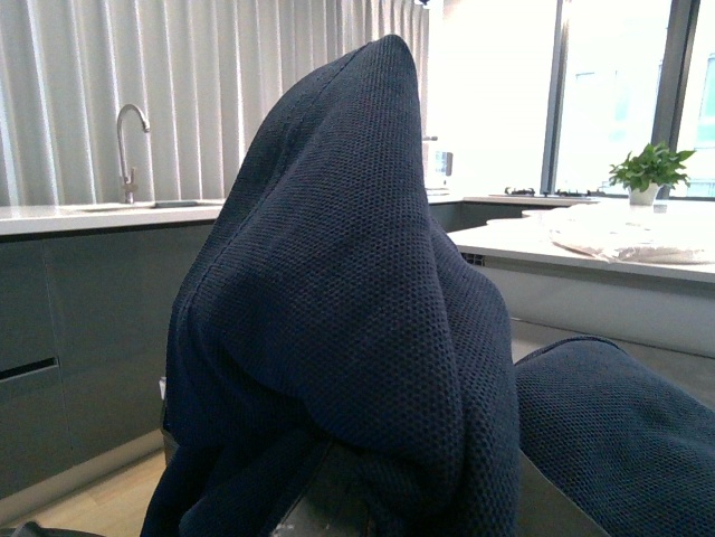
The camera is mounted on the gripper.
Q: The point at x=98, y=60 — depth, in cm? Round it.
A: ~159 centimeters
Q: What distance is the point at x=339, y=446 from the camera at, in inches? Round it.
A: ~3 inches
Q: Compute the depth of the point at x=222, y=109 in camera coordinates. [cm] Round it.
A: ~201 centimeters
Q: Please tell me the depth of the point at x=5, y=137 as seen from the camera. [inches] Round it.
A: ~56 inches
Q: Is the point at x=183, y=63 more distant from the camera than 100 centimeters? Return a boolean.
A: True
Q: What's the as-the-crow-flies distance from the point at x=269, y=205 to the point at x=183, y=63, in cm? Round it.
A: ~206 centimeters
